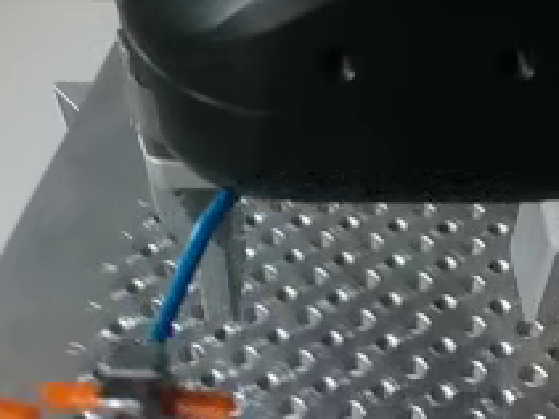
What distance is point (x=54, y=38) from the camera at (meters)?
About 1.812 meters.
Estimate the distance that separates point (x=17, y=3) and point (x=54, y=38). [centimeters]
About 18.8 centimeters.
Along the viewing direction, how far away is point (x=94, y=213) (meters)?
About 0.352 meters.
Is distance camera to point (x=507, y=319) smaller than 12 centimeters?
Nope.
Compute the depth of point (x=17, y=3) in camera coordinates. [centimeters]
About 192.5 centimeters.
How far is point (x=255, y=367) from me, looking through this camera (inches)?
About 11.1 inches.
